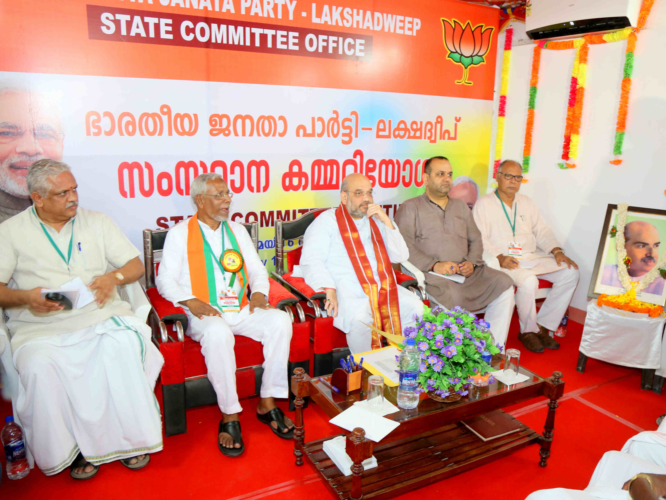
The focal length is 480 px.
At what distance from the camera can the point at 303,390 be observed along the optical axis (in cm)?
265

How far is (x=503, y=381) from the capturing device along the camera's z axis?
279 cm

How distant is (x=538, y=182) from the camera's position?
536cm

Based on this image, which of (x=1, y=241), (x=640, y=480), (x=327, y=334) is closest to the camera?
(x=640, y=480)

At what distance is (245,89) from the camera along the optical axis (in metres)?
4.00

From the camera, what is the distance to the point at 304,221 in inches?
163

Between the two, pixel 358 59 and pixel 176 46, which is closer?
pixel 176 46

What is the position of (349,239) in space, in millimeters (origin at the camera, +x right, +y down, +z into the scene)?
(132, -80, 3885)

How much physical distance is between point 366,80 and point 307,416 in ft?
10.0

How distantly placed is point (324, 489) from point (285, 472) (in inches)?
10.3

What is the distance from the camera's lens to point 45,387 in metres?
2.49

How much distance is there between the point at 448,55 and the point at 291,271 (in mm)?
2843

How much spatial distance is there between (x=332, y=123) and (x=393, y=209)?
1.11 meters

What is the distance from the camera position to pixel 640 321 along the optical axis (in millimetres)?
3736

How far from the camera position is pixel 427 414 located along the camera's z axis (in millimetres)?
2418

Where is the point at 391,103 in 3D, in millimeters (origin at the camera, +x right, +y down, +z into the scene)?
(573, -1436, 4769)

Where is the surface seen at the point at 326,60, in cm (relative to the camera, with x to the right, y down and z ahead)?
(-6, -169, 432)

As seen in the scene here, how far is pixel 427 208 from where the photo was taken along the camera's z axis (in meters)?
4.37

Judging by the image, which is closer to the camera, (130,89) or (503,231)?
(130,89)

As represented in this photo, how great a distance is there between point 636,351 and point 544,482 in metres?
1.67

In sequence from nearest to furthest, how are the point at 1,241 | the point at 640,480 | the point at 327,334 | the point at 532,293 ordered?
the point at 640,480
the point at 1,241
the point at 327,334
the point at 532,293

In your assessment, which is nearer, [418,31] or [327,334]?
[327,334]

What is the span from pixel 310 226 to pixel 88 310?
1761 mm
